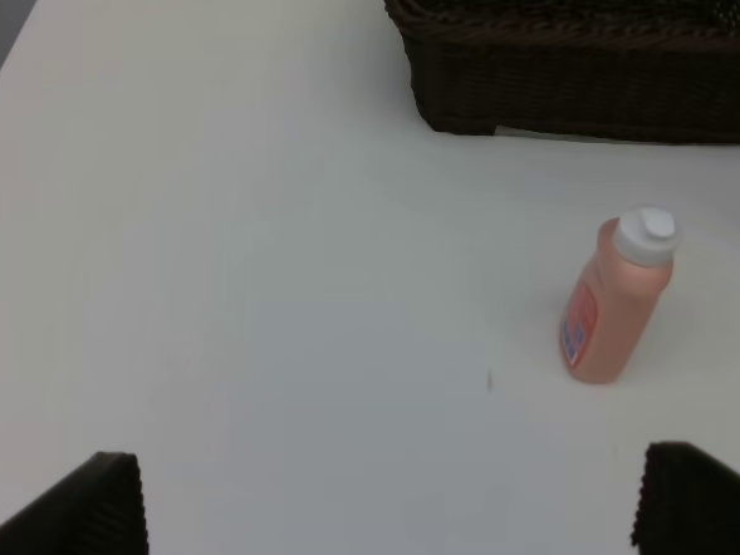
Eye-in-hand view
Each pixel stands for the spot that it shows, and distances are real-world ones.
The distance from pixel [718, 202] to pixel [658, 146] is 5.8cm.
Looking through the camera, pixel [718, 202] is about 49.8cm away.
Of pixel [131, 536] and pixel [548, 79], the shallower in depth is pixel [131, 536].
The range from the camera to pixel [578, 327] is 39.0cm.
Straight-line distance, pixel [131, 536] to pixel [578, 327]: 31.5cm.
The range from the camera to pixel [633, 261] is 33.6cm.
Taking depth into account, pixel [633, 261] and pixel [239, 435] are 20.9cm apart.
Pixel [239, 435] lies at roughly 39.0cm from the camera.
